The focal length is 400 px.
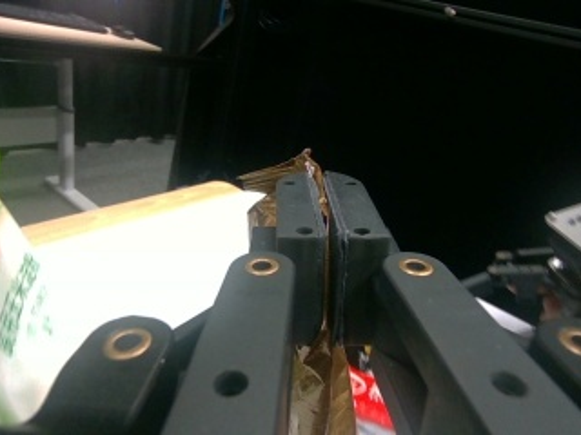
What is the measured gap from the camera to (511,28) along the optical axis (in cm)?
90.0

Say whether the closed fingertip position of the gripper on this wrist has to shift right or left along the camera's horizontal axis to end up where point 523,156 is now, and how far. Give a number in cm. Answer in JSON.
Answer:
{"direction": "right", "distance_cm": 55.7}

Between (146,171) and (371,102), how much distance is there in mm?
1492

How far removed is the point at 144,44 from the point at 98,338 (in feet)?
4.786

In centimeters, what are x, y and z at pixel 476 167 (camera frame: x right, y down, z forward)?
(47.5, -12.8, 100.3)

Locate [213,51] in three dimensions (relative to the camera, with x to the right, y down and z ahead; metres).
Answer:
(-0.267, -0.574, 1.359)

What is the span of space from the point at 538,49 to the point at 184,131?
1074mm

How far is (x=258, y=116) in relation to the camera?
1.392 m

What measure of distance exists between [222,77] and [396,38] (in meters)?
0.603

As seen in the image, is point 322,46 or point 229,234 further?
point 322,46

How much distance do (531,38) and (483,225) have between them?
449mm

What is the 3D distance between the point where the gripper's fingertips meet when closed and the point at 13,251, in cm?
16.2

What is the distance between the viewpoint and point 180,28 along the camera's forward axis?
88.05 inches

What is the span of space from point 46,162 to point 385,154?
1754 millimetres

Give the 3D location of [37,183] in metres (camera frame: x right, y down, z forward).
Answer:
(-1.159, -0.154, 1.790)

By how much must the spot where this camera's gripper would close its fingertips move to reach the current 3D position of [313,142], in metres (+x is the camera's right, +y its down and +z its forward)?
(0.068, -0.238, 1.164)

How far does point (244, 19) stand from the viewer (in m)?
1.255

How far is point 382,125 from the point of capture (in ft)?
3.688

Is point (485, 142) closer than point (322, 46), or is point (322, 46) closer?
point (485, 142)

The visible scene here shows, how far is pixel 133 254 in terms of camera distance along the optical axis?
423 mm

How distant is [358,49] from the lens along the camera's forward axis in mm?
1126

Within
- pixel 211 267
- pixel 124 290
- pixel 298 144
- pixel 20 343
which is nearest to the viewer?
pixel 20 343

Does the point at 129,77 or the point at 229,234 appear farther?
the point at 129,77

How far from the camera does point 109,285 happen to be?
1.222 ft

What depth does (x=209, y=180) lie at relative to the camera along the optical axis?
1.526 meters

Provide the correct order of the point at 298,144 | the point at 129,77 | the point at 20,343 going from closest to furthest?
the point at 20,343
the point at 298,144
the point at 129,77

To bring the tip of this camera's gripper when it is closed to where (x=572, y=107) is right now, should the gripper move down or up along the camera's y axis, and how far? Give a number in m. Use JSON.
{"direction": "up", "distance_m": 0.241}
